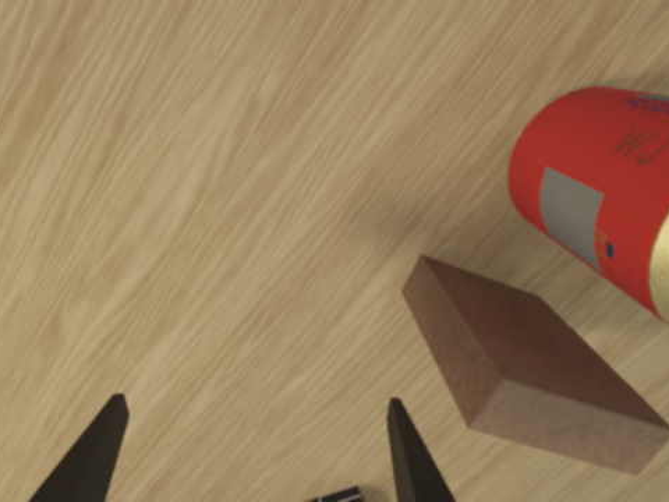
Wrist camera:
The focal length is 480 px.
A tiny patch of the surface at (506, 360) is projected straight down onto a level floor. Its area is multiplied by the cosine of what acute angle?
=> roughly 90 degrees
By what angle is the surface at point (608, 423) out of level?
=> roughly 0 degrees
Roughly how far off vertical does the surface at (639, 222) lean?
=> roughly 0 degrees
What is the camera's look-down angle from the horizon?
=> roughly 65 degrees
